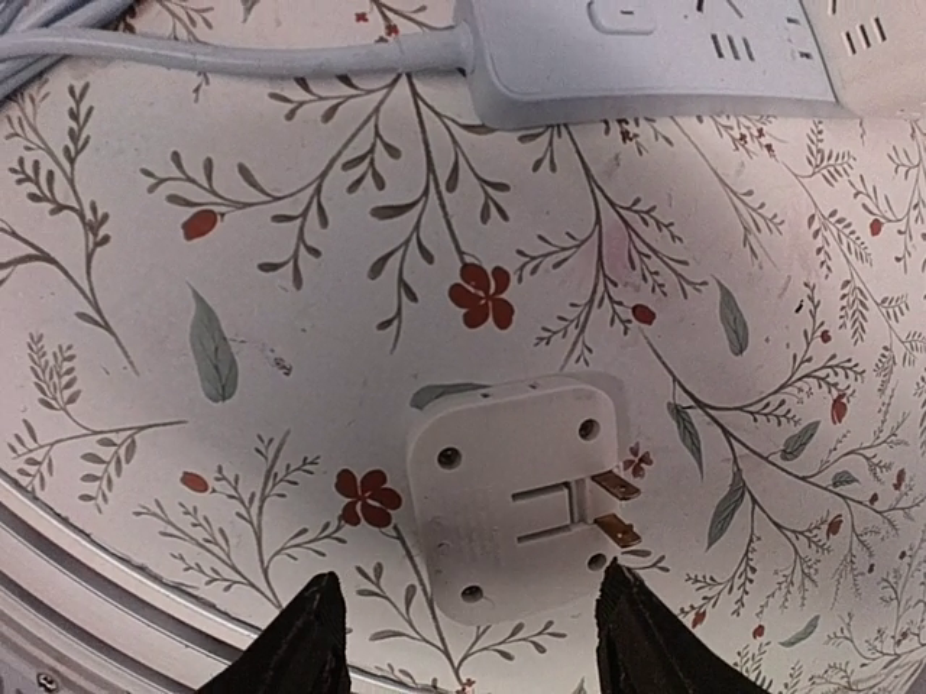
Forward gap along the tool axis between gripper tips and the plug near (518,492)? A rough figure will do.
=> 3 cm
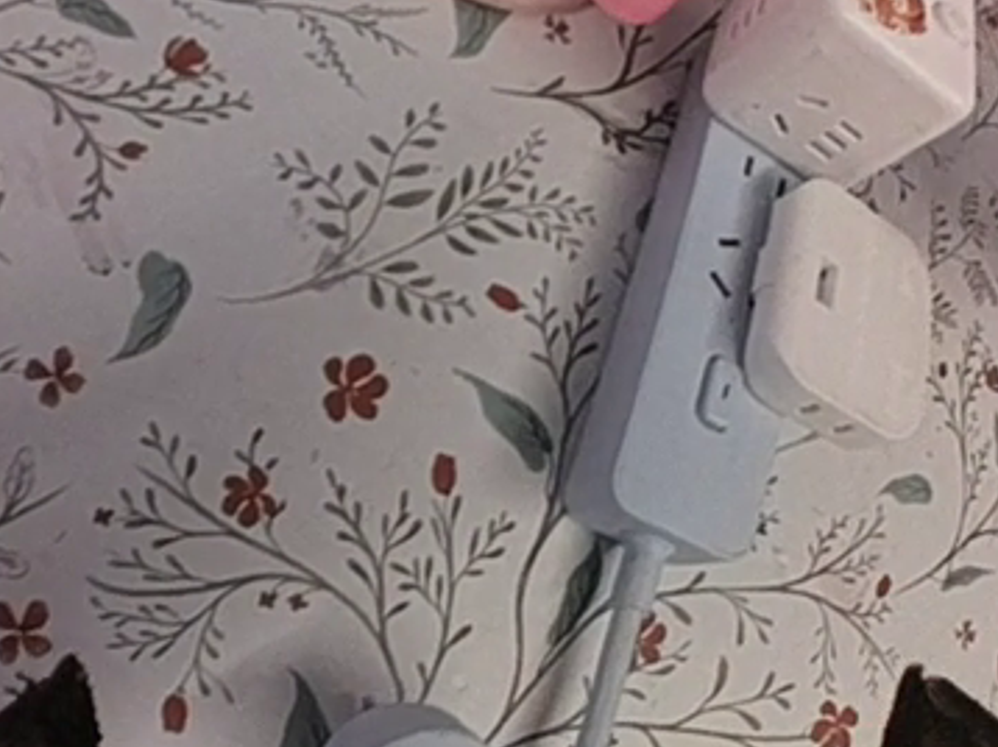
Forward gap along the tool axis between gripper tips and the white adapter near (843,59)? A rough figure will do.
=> 16 cm
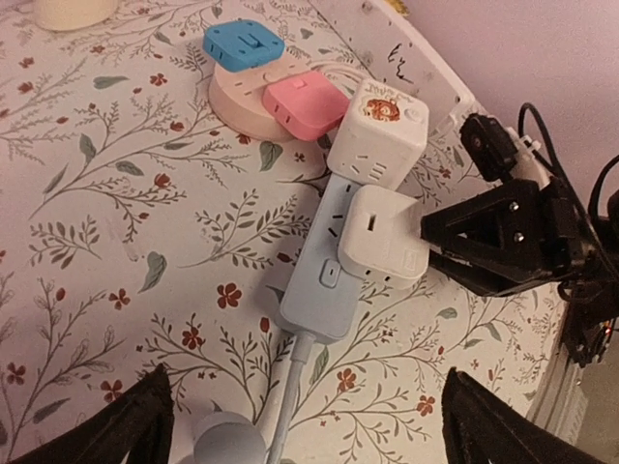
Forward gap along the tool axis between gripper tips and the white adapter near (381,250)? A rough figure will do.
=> 11 cm
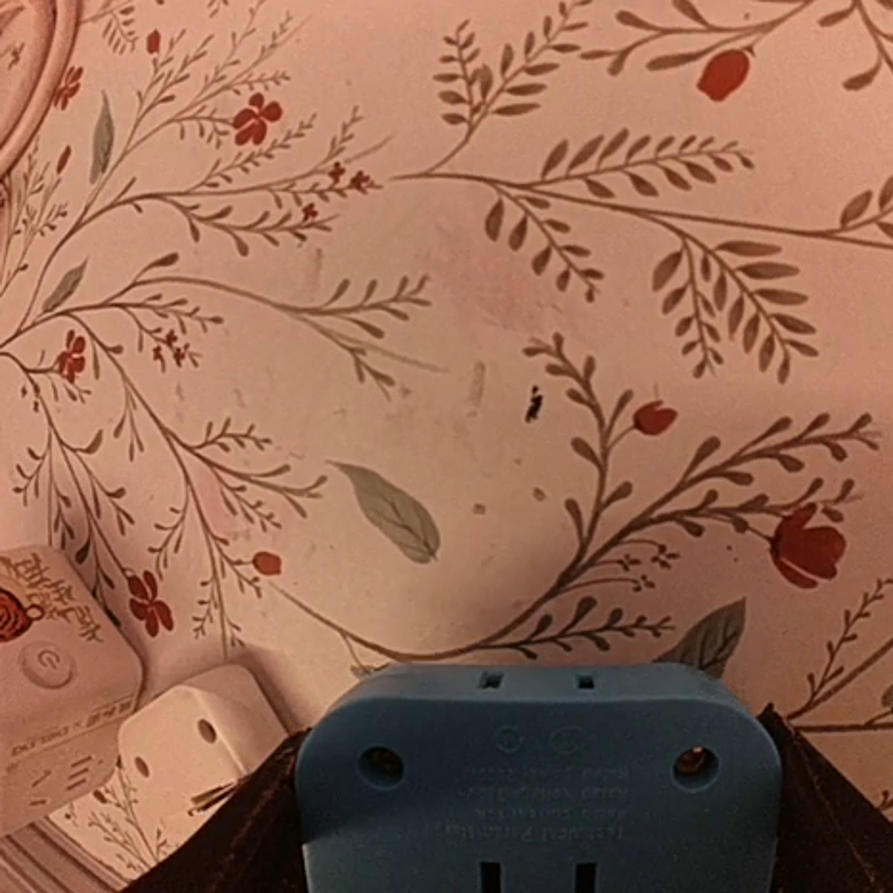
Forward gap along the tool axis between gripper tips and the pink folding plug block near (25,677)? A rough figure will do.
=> 2 cm
